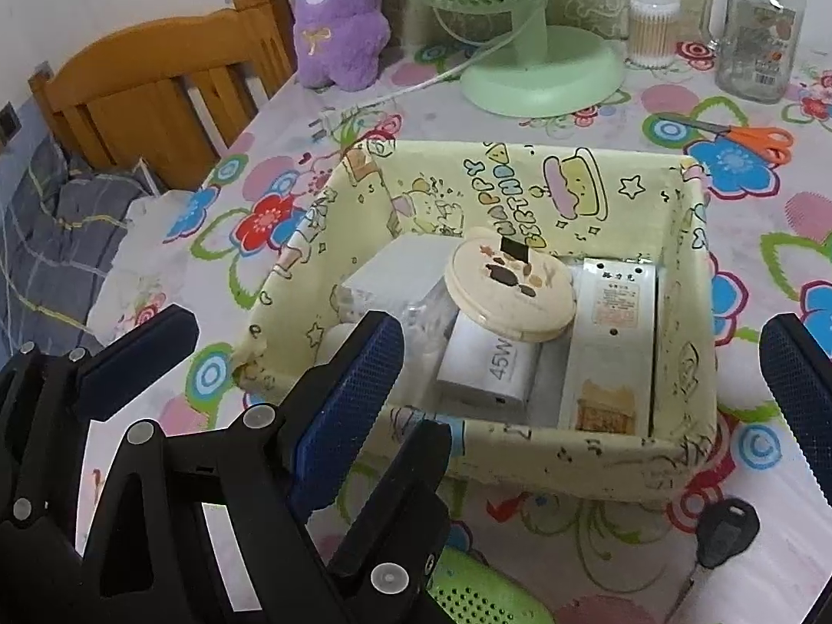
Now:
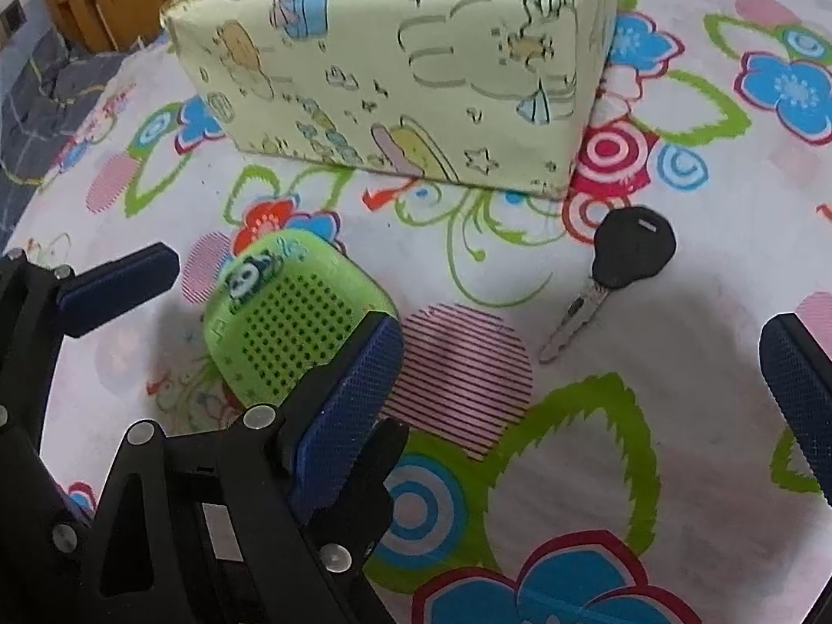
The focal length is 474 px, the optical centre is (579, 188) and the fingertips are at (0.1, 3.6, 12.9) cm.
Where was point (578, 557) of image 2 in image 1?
out of view
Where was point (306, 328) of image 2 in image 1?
out of view
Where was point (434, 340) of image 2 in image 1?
out of view
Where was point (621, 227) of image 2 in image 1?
[717, 518]
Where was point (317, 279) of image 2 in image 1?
[471, 592]
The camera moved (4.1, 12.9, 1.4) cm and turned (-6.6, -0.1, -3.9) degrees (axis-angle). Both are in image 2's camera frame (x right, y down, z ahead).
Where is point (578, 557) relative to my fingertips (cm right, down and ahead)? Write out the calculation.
Match in image 1: out of view, so can't triangulate
Estimated depth ≈ 11.2 cm
Right of the camera ≈ 0.0 cm
Down from the camera ≈ 11.2 cm
Offset = (right, down, depth) − fingertips = (0.0, 11.2, 11.2) − (0.1, 3.6, 12.9) = (-0.1, 7.6, -1.7) cm
Would closing now pinch that exact spot? no
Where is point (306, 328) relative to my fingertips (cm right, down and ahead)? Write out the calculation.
Match in image 1: out of view, so can't triangulate
Estimated depth ≈ 15.0 cm
Right of the camera ≈ -10.2 cm
Down from the camera ≈ 5.2 cm
Offset = (right, down, depth) − fingertips = (-10.2, 5.2, 15.0) − (0.1, 3.6, 12.9) = (-10.3, 1.6, 2.1) cm
Would closing now pinch that exact spot? no
